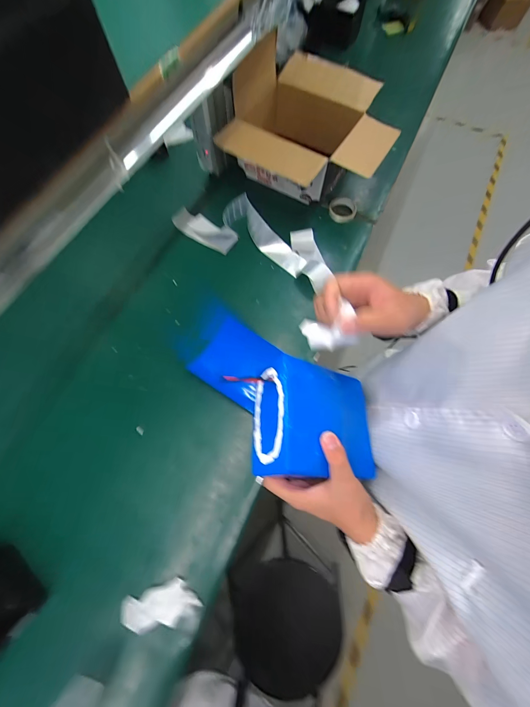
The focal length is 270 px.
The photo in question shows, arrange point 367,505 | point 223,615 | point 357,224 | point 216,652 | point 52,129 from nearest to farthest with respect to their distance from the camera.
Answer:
point 367,505, point 52,129, point 357,224, point 216,652, point 223,615

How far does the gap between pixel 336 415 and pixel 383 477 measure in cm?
10.3

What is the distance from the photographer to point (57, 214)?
0.425m

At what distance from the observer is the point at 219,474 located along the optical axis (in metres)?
0.654

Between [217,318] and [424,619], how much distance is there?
67.9 centimetres

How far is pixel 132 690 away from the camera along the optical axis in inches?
20.72

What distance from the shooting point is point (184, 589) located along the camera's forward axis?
576 mm

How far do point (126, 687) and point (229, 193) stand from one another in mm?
1382

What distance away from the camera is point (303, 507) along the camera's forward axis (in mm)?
321

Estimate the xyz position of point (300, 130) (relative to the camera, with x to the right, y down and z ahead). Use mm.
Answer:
(123, -767, 929)

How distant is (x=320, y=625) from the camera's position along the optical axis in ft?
2.929

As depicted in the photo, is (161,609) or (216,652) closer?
(161,609)

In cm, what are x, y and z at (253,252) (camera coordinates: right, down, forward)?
(-3.6, -32.4, 86.8)

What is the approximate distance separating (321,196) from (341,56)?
2.600 feet

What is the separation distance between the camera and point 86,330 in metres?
0.908

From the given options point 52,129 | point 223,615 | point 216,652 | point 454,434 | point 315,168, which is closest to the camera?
point 454,434

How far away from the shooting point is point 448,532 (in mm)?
265

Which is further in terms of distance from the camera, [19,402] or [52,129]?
[19,402]

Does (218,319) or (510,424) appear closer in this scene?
(510,424)

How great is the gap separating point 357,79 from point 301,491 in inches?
45.82

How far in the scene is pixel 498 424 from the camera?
230 millimetres

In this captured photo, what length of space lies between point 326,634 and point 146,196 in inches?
62.90

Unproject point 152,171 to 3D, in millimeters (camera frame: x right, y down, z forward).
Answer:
(-386, -626, 931)
